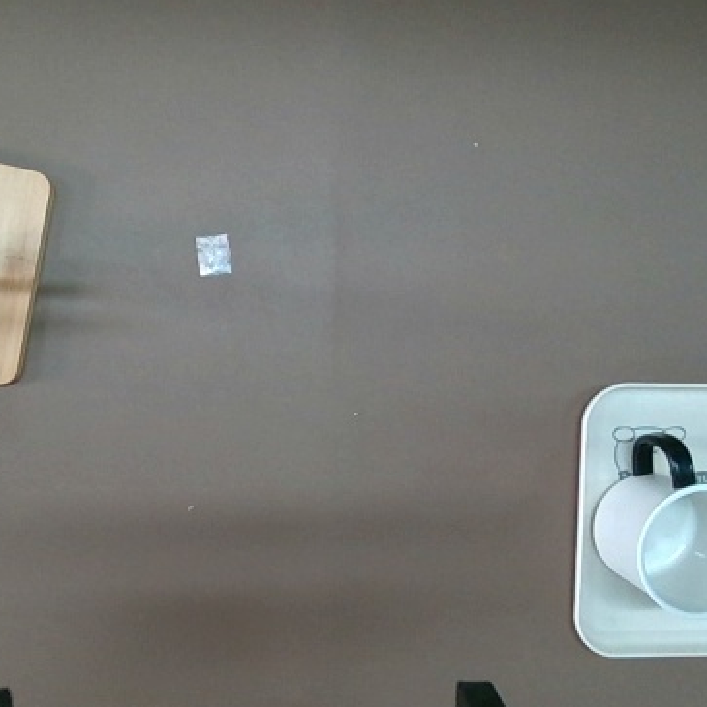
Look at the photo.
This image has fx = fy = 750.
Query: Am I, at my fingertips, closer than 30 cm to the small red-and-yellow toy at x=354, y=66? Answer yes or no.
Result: I can't spot any small red-and-yellow toy.
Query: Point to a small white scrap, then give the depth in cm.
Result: x=217, y=258, 56.9 cm
